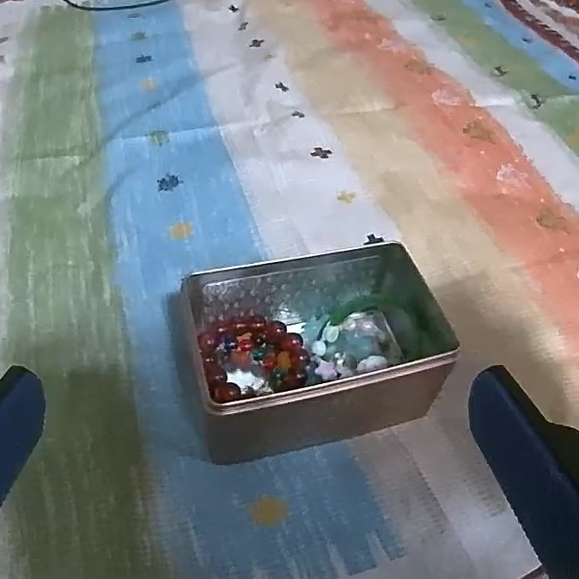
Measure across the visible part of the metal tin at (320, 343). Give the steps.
Actual span ≈ 11.1 cm
Edge pixels: (302, 257), (341, 438)
Span in the image = √((341 - 302)² + (438 - 257)²) = 185 px
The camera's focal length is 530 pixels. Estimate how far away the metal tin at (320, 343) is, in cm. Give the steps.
Depth = focal length × actual span / span in the image = 530 × 11.1 / 185 = 31.8 cm
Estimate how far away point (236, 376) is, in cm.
32.5
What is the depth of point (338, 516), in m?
0.25
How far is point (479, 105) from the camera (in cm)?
57.5
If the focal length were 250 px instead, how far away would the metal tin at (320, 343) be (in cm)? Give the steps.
Depth = focal length × actual span / span in the image = 250 × 11.1 / 185 = 15.0 cm
